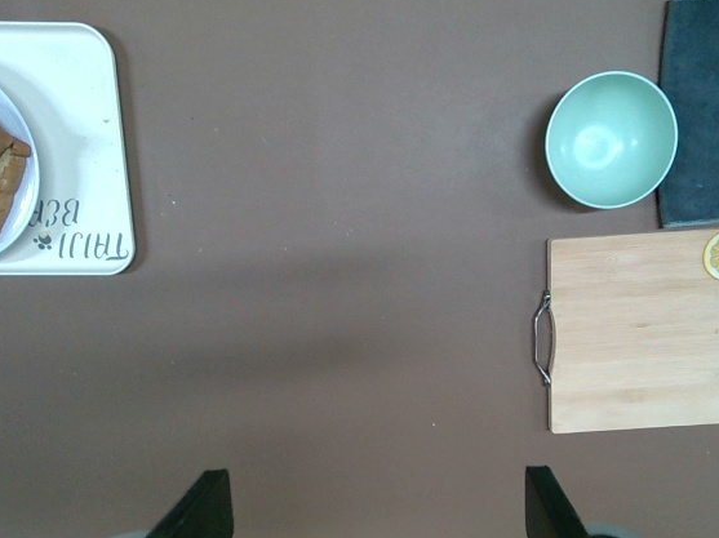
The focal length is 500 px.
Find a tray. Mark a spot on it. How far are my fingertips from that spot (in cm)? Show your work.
Where the fingertips would meet: at (380, 475), depth: about 16.4 cm
Tray: at (56, 66), depth: about 52.9 cm
Ahead = object depth - fingertip depth = 52.9 - 16.4 = 36.5 cm
Right of the fingertips: about -37.1 cm
Down from the fingertips: about -30.3 cm
Distance = sqrt(ahead^2 + right^2 + down^2) = sqrt(36.5^2 + (-37.1)^2 + (-30.3)^2) = 60.2 cm
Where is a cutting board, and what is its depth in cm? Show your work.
Location: (652, 342)
Edges: (679, 231), (691, 424)
Apparent span = sqrt((691 - 679)^2 + (424 - 231)^2) = 193 px
Real span: about 23.4 cm
Distance from the camera = focal length * real span / apparent span = 500 * 23.4 / 193 = 60.6 cm
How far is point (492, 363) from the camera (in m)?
0.593
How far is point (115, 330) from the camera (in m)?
0.587
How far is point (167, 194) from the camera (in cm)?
55.6
